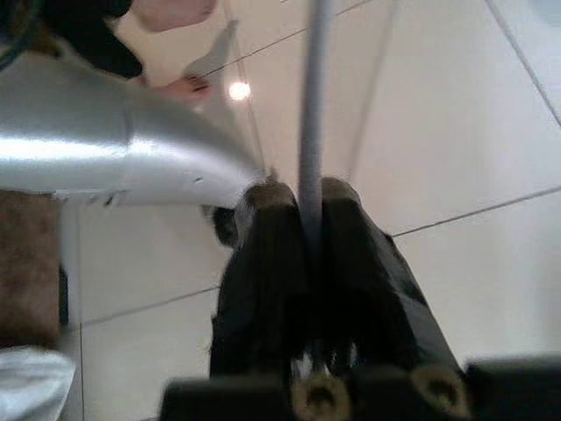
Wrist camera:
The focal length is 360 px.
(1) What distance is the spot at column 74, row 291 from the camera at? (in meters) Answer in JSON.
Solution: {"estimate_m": 0.88}
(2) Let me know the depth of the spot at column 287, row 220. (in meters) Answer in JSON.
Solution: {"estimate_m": 0.07}
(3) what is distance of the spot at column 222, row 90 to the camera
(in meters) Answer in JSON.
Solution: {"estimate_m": 0.97}
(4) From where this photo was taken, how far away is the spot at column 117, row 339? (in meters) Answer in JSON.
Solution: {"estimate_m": 0.84}
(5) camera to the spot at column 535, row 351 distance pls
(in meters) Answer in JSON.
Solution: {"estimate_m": 0.57}
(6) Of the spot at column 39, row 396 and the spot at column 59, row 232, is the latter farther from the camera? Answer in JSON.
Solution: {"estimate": true}
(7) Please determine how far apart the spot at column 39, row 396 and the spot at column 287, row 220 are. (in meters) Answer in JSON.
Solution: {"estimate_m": 0.86}
